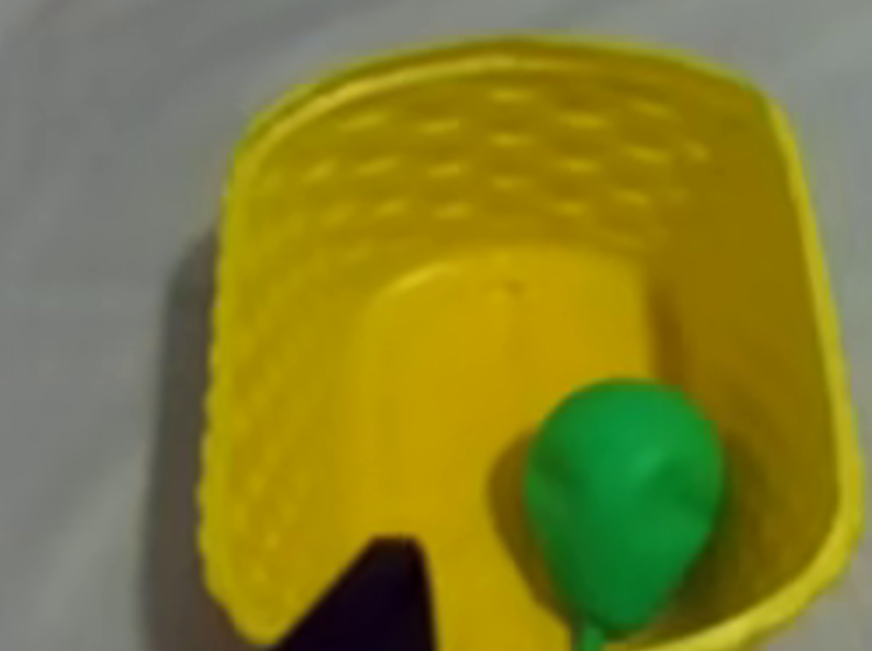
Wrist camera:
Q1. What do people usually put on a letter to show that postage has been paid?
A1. A stamp

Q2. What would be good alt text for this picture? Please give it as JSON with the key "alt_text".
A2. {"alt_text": "Blurry overhead view of a green pear-shaped object at a yellow basket on a pale grey surface"}

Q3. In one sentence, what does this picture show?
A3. It shows a yellow basket on a pale surface with a green pear-shaped object at its lower right and a dark pointed shape at the bottom edge.

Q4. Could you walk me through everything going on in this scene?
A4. A yellow basket with a woven-style texture sits on a pale grey surface, seen from above. A smooth green pear-shaped object with a thin stem is at the lower right of the basket, and a dark pointed shape, likely part of the gripper, pokes in at the bottom edge. The picture is rather blurry.

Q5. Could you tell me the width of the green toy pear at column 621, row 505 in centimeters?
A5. Roughly 7.1 centimeters.

